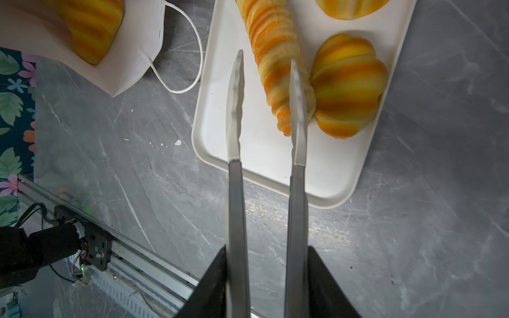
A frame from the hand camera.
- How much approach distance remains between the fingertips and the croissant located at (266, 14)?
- 15.2 cm
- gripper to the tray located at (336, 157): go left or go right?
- right
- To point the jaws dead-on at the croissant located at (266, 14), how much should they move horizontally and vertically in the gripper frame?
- right 0.2 cm, up 12.3 cm
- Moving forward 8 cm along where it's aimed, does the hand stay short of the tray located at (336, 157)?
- yes
